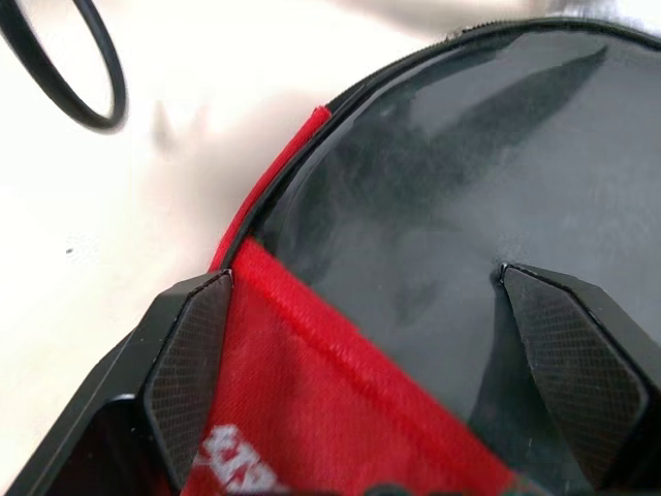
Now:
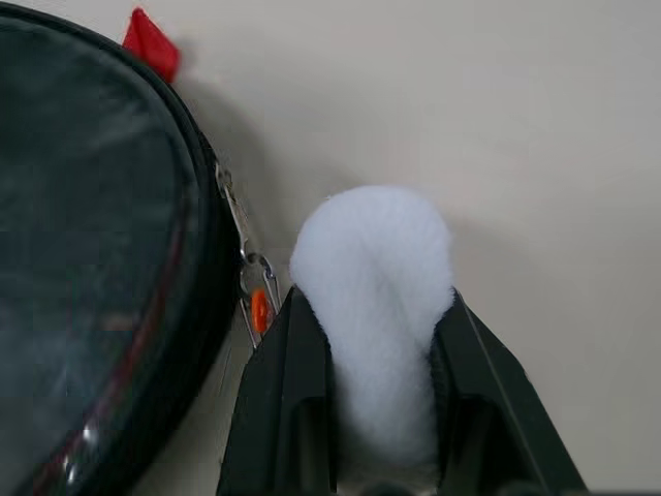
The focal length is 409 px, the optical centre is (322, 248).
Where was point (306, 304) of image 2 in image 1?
on the gripper
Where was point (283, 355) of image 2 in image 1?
on the gripper
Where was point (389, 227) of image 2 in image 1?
out of view
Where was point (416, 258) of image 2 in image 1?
out of view
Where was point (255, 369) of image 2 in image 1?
on the gripper
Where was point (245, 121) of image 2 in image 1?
out of view
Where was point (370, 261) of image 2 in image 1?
out of view
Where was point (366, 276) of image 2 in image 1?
out of view
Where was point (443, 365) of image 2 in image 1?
on the gripper
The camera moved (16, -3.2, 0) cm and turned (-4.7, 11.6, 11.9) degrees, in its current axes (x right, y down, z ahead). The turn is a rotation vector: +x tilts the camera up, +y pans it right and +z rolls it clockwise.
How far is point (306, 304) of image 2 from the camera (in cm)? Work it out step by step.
In image 1: it moves with the camera, so can't triangulate
Estimated depth ≈ 7.4 cm
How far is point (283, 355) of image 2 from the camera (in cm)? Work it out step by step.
In image 1: it moves with the camera, so can't triangulate
Estimated depth ≈ 6.5 cm
